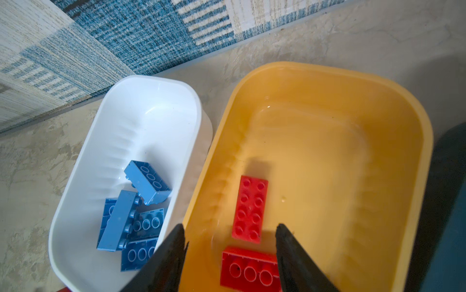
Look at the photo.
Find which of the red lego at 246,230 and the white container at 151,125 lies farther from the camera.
white container

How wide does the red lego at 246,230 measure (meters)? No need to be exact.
0.03

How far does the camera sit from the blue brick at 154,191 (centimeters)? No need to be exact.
21

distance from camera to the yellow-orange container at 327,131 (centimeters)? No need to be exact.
20

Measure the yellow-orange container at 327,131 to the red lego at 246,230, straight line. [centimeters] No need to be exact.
14

